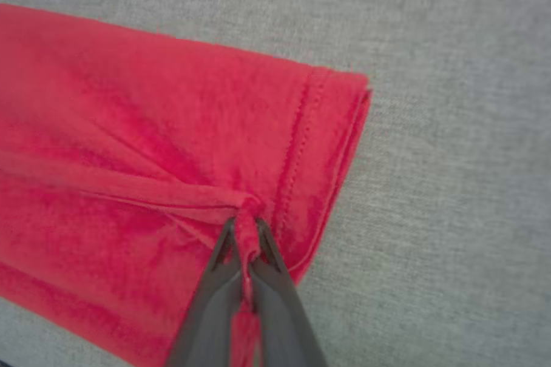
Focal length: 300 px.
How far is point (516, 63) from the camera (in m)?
0.105
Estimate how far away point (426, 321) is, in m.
0.105
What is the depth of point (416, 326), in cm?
10.6
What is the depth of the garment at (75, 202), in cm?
14.0
